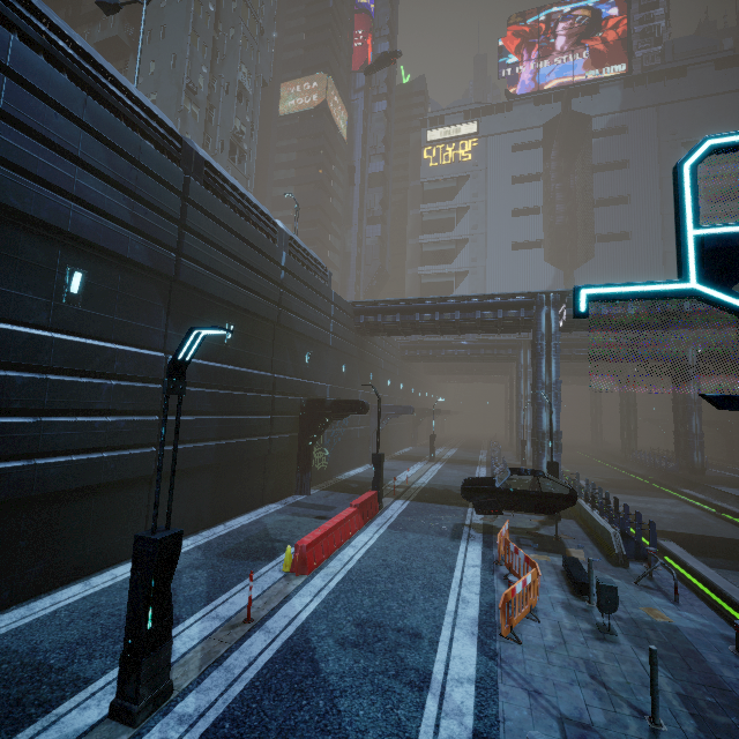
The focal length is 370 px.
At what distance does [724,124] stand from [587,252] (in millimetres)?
24170

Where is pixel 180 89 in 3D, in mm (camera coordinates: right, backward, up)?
(-15057, -29469, 22332)

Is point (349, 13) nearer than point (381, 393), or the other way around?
point (381, 393)

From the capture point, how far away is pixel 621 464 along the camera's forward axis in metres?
40.2

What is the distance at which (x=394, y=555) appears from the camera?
11.5 metres

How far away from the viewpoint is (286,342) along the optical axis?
60.6ft

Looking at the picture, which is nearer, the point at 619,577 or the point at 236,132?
the point at 619,577

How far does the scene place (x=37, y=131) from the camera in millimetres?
8062

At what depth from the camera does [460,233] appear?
66.2 meters

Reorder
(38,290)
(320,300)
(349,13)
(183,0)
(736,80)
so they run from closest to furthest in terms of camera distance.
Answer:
(38,290)
(320,300)
(183,0)
(736,80)
(349,13)

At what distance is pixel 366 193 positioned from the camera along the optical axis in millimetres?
66938

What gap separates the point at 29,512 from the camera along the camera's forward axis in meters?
8.14

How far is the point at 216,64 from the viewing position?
1394 inches

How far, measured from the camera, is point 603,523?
13.0m

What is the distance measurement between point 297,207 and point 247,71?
80.1 ft

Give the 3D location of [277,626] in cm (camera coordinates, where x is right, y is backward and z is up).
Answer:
(-188, -759, -527)

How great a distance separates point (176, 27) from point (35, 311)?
3535cm

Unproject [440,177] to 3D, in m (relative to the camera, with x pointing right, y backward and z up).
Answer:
(13.18, -68.56, 35.67)

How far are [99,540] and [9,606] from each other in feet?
6.40

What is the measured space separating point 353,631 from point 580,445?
65.4 metres

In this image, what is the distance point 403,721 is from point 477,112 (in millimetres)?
84618

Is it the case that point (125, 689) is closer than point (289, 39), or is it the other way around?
point (125, 689)

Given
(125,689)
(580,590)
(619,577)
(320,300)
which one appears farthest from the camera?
(320,300)
